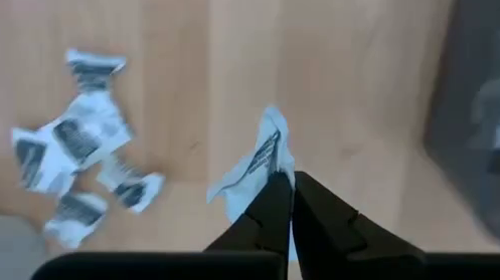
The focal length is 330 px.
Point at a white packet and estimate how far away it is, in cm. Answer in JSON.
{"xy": [78, 216], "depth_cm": 24.9}
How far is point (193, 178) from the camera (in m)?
0.24
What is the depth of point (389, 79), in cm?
20.9
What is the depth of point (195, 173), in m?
0.23
